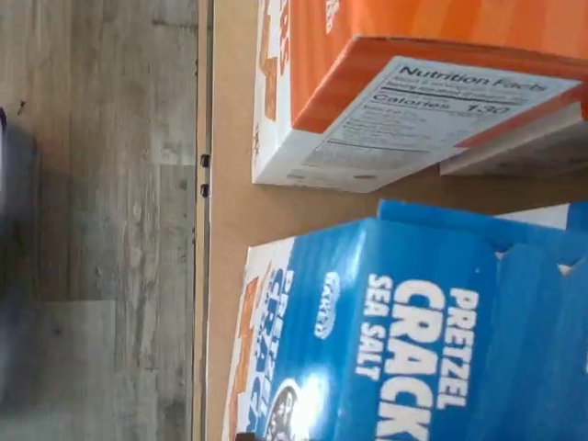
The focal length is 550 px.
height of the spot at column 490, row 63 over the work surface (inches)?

Approx. 8.0 in

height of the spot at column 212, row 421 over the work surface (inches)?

Approx. 0.0 in

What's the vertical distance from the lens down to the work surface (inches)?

Approx. 12.7 in

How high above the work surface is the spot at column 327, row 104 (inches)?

Approx. 6.3 in

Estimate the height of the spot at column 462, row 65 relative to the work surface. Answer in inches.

Approx. 7.9 in

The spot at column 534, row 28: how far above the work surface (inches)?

Approx. 8.3 in

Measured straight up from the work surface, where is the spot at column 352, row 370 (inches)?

Approx. 8.3 in

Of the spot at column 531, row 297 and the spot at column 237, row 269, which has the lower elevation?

The spot at column 237, row 269

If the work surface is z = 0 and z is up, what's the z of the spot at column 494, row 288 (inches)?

Approx. 8.4 in

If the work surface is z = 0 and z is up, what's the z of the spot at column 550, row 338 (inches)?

Approx. 8.3 in

